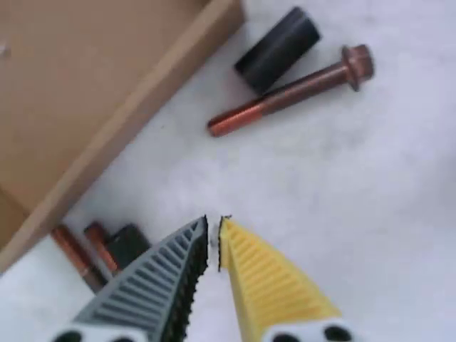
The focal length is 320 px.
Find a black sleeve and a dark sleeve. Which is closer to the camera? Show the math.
Black sleeve: pixel (278, 49), depth ≈ 15.2 cm
Dark sleeve: pixel (130, 245), depth ≈ 18.5 cm
Depths: 15.2 < 18.5
Closer to the camera: black sleeve
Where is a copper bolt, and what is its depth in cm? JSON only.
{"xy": [293, 92], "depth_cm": 15.8}
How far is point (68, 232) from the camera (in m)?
0.193
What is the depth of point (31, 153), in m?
0.186
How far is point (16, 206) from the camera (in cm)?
19.4
